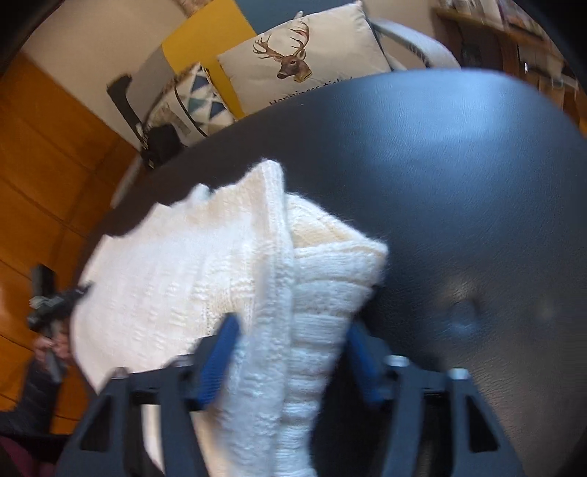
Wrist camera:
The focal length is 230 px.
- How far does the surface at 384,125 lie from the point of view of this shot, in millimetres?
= 167
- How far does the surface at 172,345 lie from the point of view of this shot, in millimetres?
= 129
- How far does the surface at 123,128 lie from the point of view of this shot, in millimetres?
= 1061
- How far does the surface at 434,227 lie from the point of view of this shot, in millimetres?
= 115
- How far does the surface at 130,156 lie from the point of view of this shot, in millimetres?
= 1197
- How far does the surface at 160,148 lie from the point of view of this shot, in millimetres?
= 688
